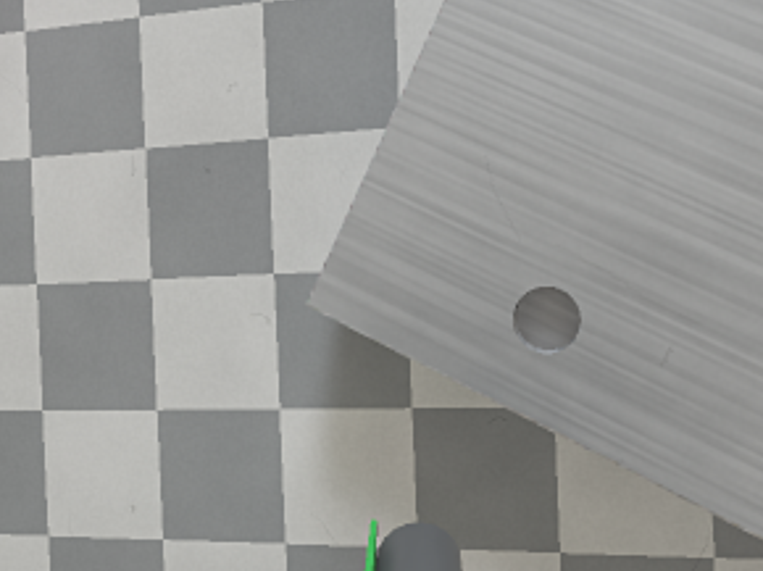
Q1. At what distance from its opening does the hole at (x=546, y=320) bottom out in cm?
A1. 0.6

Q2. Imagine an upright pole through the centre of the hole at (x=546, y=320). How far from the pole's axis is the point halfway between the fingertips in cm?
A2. 5.6

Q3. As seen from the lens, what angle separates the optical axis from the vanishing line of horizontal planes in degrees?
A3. 76

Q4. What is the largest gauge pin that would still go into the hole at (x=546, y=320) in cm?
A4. 1.0

